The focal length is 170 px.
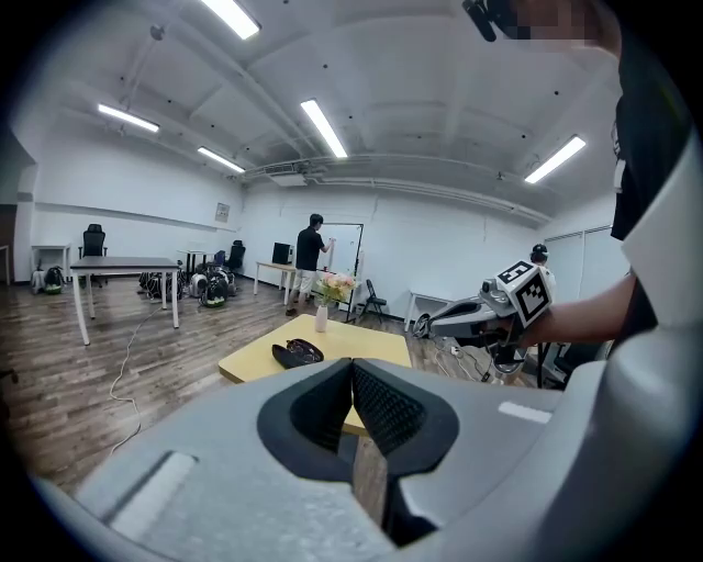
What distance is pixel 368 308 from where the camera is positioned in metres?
3.742

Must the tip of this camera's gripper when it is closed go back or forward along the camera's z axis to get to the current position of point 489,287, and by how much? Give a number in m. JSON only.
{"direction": "forward", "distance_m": 0.123}

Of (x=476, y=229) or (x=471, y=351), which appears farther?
(x=476, y=229)

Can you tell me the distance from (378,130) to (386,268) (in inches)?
112.97

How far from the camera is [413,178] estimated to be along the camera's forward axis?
129.93 inches

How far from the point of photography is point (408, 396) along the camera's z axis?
52mm

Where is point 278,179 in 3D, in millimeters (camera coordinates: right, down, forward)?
(-1871, -2561, 3701)

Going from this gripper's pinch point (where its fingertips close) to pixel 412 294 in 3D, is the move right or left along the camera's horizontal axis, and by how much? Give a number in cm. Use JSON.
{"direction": "right", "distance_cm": 114.4}

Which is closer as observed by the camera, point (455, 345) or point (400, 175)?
point (455, 345)

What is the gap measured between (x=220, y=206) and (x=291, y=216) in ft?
7.838

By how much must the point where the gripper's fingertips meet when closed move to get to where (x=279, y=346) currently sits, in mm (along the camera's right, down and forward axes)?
(-264, 189, 431)

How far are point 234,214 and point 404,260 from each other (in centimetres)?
539.9

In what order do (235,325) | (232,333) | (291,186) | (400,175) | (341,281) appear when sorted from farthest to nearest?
(291,186) > (400,175) > (235,325) > (232,333) > (341,281)

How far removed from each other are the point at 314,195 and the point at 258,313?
3.227 meters

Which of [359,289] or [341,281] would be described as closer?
[341,281]

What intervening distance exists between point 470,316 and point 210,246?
233.10 inches

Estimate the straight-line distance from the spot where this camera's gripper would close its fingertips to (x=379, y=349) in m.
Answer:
0.673

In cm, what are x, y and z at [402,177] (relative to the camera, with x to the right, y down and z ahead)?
(117.7, -233.4, 337.3)

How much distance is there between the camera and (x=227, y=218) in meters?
4.405

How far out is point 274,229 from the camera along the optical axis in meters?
4.430

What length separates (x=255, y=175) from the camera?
386.2cm

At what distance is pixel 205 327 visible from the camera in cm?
168.2

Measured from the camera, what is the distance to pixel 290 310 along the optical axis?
277.8cm

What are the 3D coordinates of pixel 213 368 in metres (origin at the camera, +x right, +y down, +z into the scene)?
(-1.236, 0.808, 1.129)

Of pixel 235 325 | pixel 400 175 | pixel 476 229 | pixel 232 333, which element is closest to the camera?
pixel 232 333

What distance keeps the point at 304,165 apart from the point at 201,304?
3.603 m

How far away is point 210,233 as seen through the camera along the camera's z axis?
3.957m
